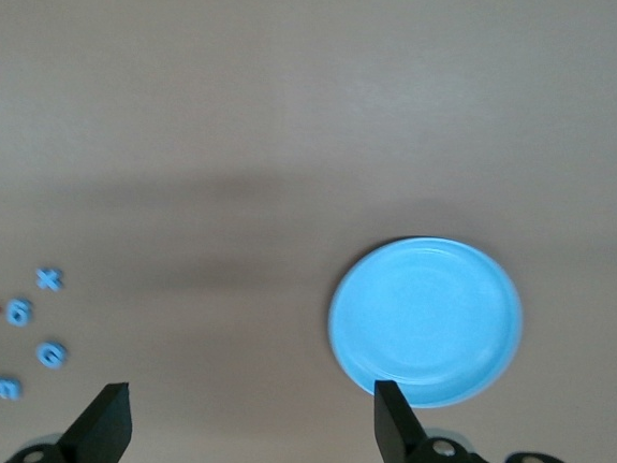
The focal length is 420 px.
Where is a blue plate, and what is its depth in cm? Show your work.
Location: (425, 314)
Opposite edges: (329, 322), (520, 322)
Size in the image = 520 − 329 = 191 px
True size ≈ 20.0 cm
Distance from the camera = focal length × true size ÷ size in the image = 420 × 20.0 ÷ 191 = 44.0 cm
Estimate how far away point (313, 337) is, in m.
0.486
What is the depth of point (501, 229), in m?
0.439
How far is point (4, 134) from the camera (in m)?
0.468
